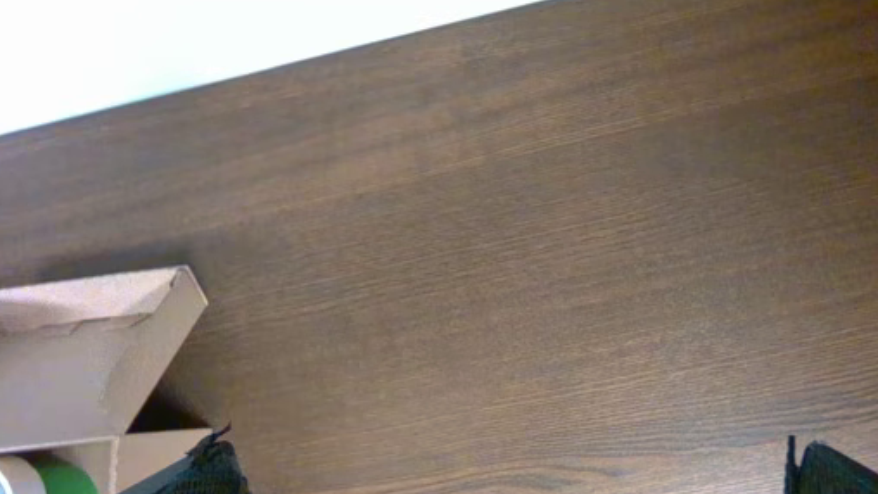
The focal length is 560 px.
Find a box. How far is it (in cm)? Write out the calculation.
Location: (78, 339)
Edge pixels: (87, 279), (92, 479)
Apparent size = √((92 − 87)² + (479 − 279)²) = 200 px
Actual size ≈ 16.5 cm
Depth = focal length × actual size / apparent size = 560 × 16.5 / 200 = 46.2 cm
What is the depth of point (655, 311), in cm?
45.2
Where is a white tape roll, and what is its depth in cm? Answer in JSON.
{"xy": [9, 489], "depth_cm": 38.7}
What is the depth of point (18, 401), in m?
0.398
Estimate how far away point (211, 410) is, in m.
0.465
